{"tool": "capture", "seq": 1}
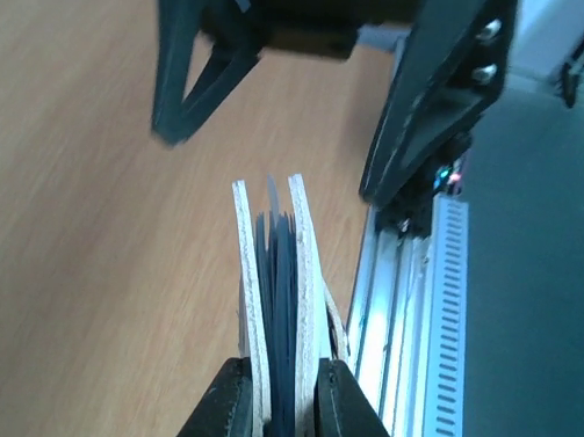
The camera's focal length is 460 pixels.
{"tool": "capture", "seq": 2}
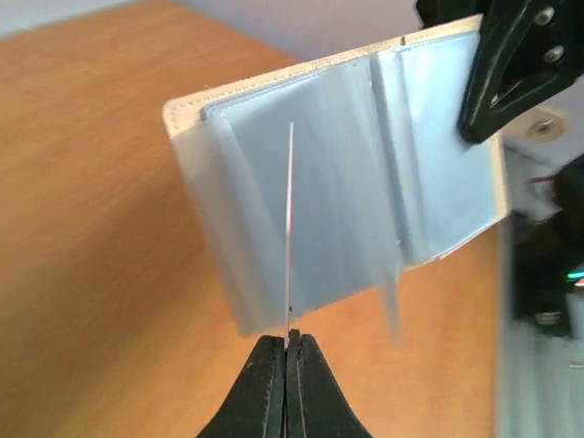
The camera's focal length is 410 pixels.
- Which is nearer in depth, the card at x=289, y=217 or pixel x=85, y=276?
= card at x=289, y=217
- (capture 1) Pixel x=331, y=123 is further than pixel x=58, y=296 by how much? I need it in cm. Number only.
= 19.9
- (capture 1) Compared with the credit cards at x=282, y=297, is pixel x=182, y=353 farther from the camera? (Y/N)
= Y
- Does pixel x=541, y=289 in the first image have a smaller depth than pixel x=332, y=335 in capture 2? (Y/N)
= N
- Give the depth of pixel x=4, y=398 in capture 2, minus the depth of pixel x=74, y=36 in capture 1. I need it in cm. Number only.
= -42.2
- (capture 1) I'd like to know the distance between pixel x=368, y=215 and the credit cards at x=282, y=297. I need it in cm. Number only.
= 49.3
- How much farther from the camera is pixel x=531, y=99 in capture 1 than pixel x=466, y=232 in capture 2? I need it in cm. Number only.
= 56.2
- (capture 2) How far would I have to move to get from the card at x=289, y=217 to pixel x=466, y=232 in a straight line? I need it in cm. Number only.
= 9.1
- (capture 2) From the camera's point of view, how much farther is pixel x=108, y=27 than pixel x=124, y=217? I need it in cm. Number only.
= 24.8
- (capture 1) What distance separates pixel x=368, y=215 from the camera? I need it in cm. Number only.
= 57.6
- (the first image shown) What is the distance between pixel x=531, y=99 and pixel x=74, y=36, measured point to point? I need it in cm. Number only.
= 73.0
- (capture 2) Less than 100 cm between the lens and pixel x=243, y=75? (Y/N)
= Y
